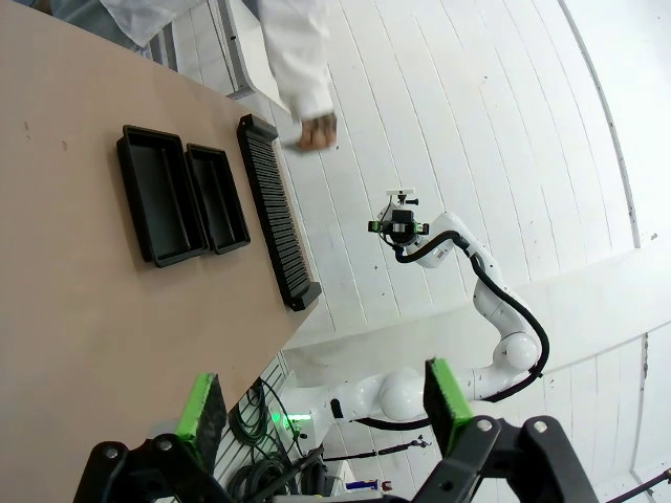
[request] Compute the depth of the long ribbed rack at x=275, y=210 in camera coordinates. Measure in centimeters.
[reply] Approx. 92 centimetres
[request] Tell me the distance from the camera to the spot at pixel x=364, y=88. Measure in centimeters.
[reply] Approx. 196 centimetres
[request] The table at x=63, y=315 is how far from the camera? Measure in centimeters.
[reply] Approx. 30 centimetres
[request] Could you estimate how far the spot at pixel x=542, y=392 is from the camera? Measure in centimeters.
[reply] Approx. 190 centimetres
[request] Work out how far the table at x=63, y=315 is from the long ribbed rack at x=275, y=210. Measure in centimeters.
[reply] Approx. 65 centimetres
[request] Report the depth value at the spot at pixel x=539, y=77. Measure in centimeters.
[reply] Approx. 173 centimetres
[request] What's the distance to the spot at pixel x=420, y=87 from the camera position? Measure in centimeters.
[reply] Approx. 190 centimetres
